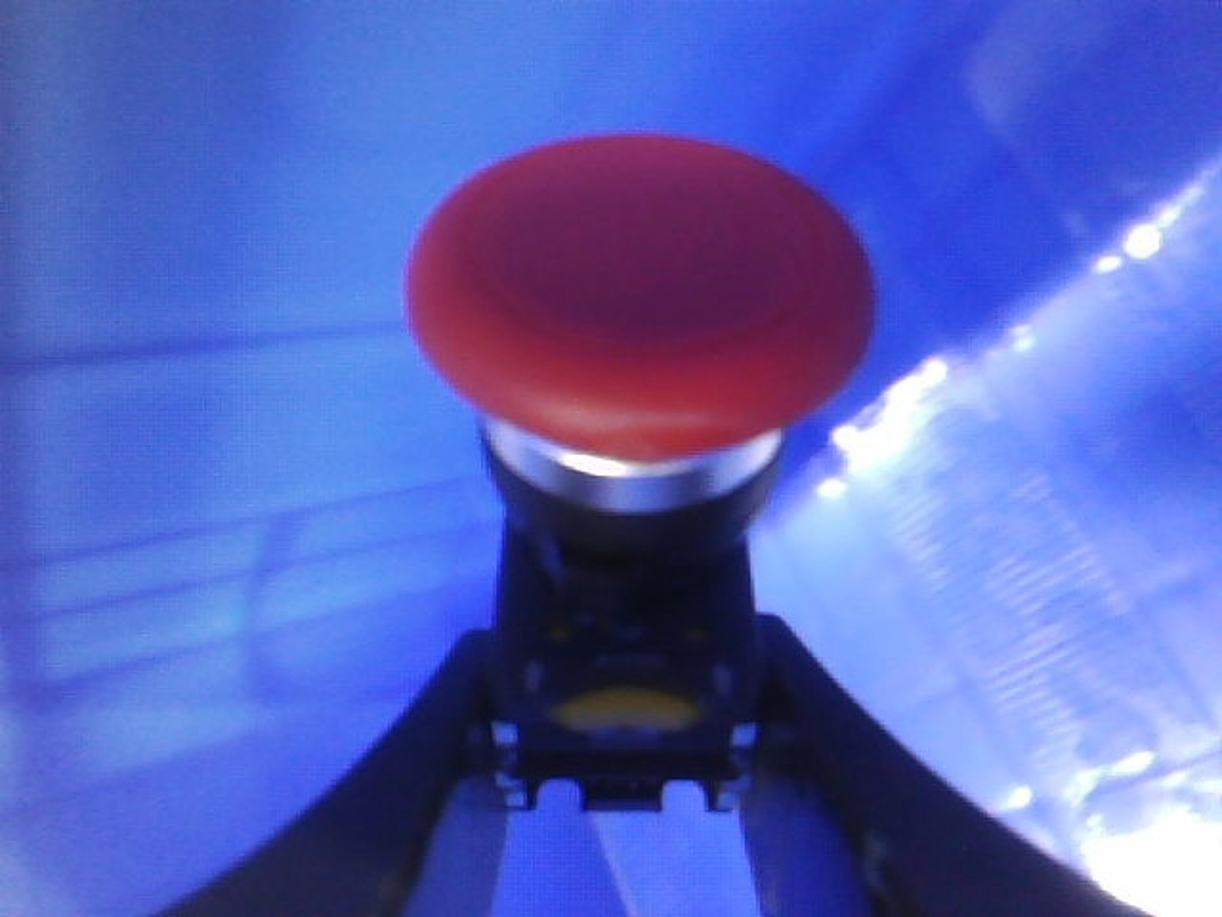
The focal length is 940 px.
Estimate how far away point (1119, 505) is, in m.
0.146
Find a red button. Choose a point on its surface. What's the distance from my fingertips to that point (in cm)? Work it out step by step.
Where the fingertips would meet: at (629, 694), depth ≈ 11.7 cm
Red button: at (646, 297), depth ≈ 7.2 cm
Forward = object depth - fingertip depth = 7.2 - 11.7 = -4.5 cm
Right of the fingertips ≈ 0.0 cm
Down from the fingertips ≈ -4.3 cm
Straight-line distance = √(forward² + right² + down²) = √((-4.5)² + 0.0² + (-4.3)²) = 6.2 cm
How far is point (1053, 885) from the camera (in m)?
0.065
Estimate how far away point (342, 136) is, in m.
0.123
